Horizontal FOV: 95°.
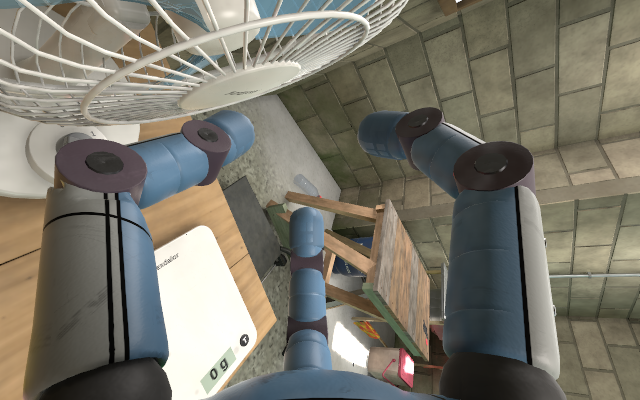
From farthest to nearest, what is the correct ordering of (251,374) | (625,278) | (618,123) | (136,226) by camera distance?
(625,278) > (618,123) > (251,374) > (136,226)

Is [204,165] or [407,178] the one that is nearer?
[204,165]

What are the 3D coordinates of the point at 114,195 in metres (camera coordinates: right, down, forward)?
(-0.046, -0.001, 0.065)

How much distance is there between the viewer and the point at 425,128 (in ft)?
0.317

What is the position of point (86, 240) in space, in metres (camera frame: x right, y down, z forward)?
(-0.044, 0.008, 0.055)

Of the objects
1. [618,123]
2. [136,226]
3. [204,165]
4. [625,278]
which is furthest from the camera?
[625,278]

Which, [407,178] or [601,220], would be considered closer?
[601,220]

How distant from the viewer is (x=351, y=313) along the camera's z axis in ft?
8.367

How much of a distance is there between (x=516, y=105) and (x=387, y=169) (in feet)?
3.128

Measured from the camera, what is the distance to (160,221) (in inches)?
15.81

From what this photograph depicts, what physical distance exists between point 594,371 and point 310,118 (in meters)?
3.060

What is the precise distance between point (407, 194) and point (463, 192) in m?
2.332

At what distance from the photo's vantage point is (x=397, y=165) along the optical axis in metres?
2.364

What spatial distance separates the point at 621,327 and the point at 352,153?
8.868ft

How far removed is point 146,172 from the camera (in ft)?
0.241

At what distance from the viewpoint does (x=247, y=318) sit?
0.481 m

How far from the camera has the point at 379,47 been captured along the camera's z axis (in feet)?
5.382

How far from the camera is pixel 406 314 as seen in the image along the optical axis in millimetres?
1422

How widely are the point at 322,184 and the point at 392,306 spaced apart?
136.4 cm

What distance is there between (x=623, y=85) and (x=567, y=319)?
2136mm

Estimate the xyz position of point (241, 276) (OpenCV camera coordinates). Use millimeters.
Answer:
(-135, 131, 508)

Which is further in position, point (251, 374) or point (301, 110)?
point (301, 110)

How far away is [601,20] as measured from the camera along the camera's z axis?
139.2 centimetres
